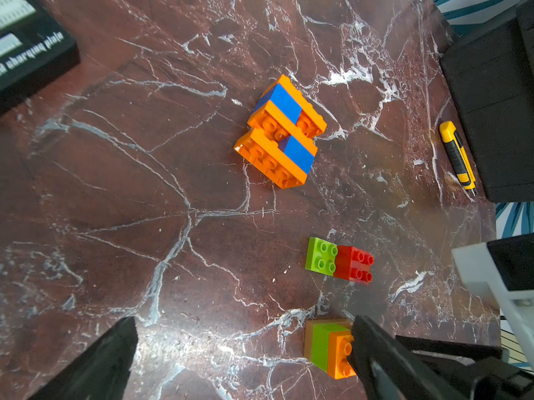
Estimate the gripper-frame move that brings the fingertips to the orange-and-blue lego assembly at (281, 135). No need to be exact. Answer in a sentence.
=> In the end effector's own frame, reaching the orange-and-blue lego assembly at (281, 135) takes a move of 4 centimeters right, 4 centimeters up and 14 centimeters forward.
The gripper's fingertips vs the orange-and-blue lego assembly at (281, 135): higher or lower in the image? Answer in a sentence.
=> The gripper's fingertips are lower in the image.
